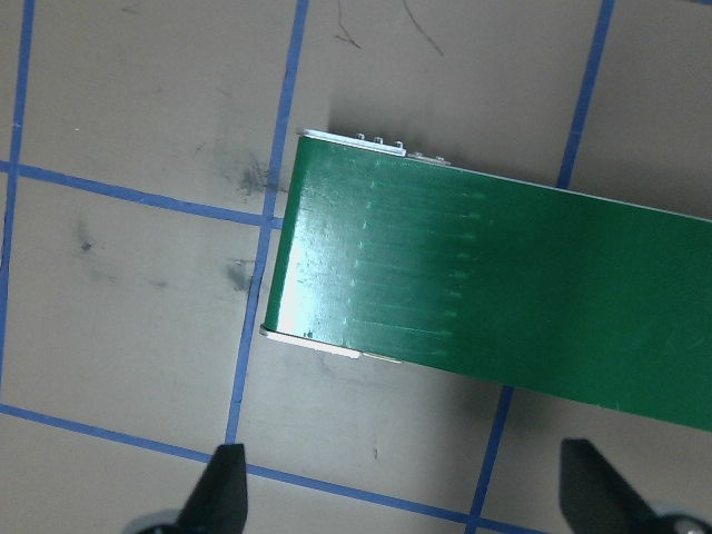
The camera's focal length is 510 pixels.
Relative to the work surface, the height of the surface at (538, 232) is 7.1 cm.
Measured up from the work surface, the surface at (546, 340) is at 7.2 cm.
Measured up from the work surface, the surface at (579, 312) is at 7.2 cm.
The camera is 44.9 cm above the work surface.
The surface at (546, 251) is 7.1 cm above the work surface.
